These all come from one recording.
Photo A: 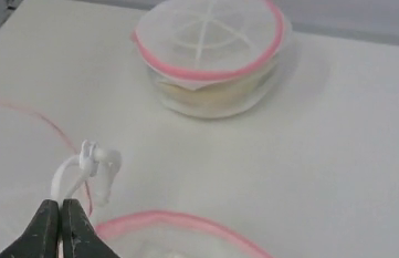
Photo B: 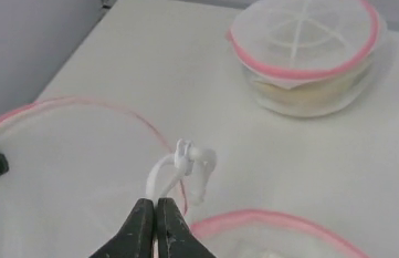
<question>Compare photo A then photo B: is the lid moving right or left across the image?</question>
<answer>right</answer>
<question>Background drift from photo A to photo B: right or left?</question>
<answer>right</answer>
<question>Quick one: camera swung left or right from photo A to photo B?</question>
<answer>left</answer>
